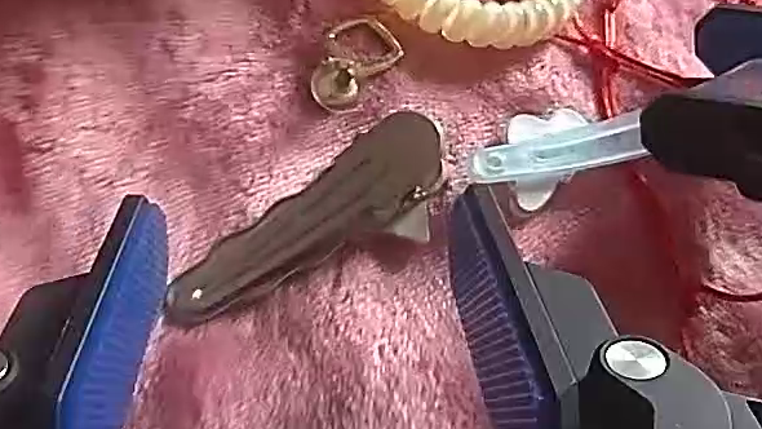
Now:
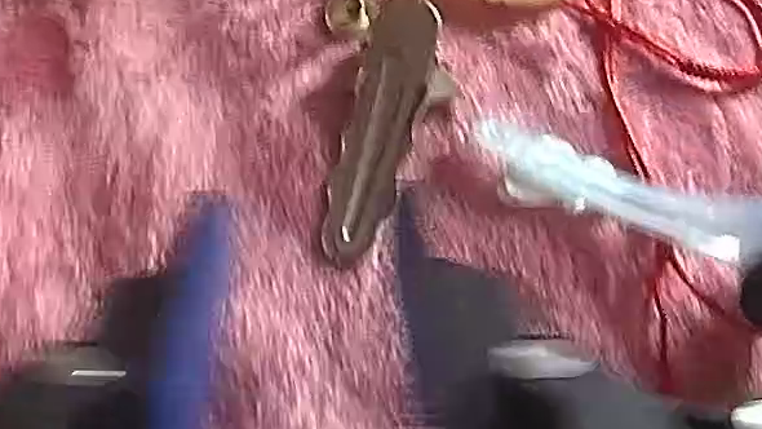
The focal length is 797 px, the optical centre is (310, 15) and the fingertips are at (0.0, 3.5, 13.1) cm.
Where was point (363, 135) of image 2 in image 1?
[349, 219]
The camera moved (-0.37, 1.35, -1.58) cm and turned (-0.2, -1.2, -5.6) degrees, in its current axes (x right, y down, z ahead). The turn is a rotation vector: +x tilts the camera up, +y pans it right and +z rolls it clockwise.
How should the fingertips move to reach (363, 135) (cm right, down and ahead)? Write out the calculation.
In image 1: (349, 219)
Lens distortion: small
With the camera's turn undone = (349, 219) rotated by (0.2, 1.2, 5.6) degrees = (346, 220)
Disparity in y = 220 - 135 = 85 px
Pixels from centre = 220 - 15 = 205 px
Depth = (focal length * move down - pixels from centre * move ahead) / disparity = (797 * 1.35 - 205 * (-1.58)) / 85 = (1075.95 - (-323.9)) / 85 = 1399.85 / 85 = 16.5 cm
Right of the camera = (x - centre x) * depth / focal length = (363 - 310) * 16.5 / 797 = 1.1 cm
Down from the camera = (y - centre y) * depth / focal length = (135 - 15) * 16.5 / 797 = 2.5 cm
From the fingertips = (right, down, depth) - fingertips = (1.1, 2.5, 16.5) - (0.0, 3.5, 13.1) = (1.1, -1.0, 3.4) cm
Between the fingers? no
